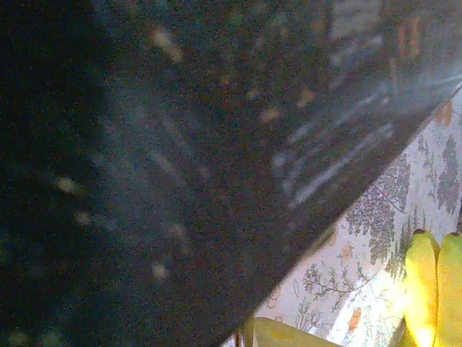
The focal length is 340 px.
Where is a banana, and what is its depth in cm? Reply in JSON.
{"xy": [421, 312], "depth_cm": 34.0}
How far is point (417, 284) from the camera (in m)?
0.33
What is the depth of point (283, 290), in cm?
19.1
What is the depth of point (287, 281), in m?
0.19
